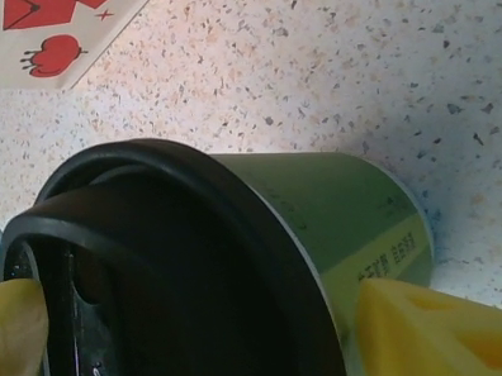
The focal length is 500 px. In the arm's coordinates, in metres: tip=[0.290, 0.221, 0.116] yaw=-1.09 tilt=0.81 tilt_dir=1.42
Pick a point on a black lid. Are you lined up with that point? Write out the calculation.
Black lid: pixel (165, 279)
Going straight down, the gripper lands at: (199, 303)
Offset right in the image ≈ 0.007 m, ignoring height (the point only appears left of the landing spot because of the viewpoint)
Offset up in the image ≈ 0.010 m
Image right, in the arm's axes = (cos(yaw), sin(yaw)) = (cos(-1.09), sin(-1.09)) = (0.462, -0.887)
Image up, in the arm's axes = (-sin(yaw), cos(yaw)) = (0.887, 0.462)
Move = offset right × image right + offset up × image up = 0.007 × (0.462, -0.887) + 0.010 × (0.887, 0.462) = (0.012, -0.002) m
Goal = tip + move = (0.290, 0.221) + (0.012, -0.002) = (0.302, 0.219) m
Distance to move = √(0.012² + (-0.002)²) = 0.012 m
Lined up (within 0.02 m)? 0.012 < 0.02, so yes
